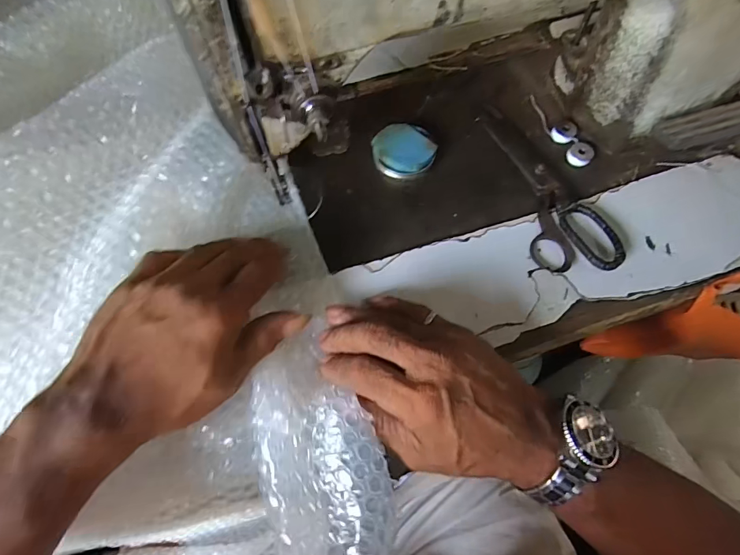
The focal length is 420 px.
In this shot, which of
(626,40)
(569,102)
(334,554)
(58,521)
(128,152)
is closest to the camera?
(58,521)

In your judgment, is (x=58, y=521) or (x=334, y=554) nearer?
(x=58, y=521)

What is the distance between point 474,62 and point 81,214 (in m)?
0.388

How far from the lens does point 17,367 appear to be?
0.284 metres

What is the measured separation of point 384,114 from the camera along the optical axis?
40.5 cm

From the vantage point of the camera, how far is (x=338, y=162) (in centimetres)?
38.4

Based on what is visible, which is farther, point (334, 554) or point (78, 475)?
point (334, 554)

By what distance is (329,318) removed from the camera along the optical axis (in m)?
0.306

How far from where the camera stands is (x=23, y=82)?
13.91 inches

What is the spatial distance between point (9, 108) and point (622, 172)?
20.97 inches

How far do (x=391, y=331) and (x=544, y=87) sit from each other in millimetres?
316

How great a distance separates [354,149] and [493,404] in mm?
256

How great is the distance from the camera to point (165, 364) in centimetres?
23.6

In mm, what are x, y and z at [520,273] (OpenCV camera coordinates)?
(121, -3, 335)

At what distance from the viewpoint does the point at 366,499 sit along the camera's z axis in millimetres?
255

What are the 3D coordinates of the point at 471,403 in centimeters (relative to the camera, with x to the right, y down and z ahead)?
(5.9, 7.4, 24.5)

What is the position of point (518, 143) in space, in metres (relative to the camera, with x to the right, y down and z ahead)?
(0.138, -0.124, 0.387)

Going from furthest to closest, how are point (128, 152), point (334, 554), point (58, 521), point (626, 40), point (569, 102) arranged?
point (569, 102), point (128, 152), point (626, 40), point (334, 554), point (58, 521)

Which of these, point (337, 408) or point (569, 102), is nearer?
point (337, 408)

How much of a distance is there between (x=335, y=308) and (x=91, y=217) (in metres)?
0.206

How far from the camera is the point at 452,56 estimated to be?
16.98 inches

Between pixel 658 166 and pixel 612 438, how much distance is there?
259mm

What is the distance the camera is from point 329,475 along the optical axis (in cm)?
26.4
